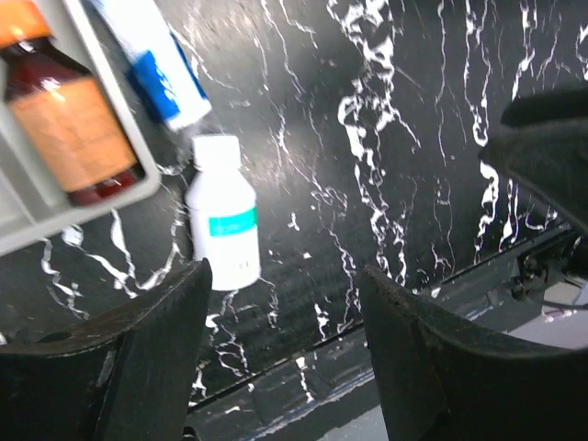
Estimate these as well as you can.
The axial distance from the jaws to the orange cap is 0.10 m.
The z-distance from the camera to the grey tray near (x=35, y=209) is 0.21 m.
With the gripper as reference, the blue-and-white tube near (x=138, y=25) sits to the left.
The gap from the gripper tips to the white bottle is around 0.09 m.
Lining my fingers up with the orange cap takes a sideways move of 0.12 m to the left.
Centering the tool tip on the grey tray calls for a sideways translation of 0.15 m to the left.
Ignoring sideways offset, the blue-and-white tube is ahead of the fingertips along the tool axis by 0.12 m.
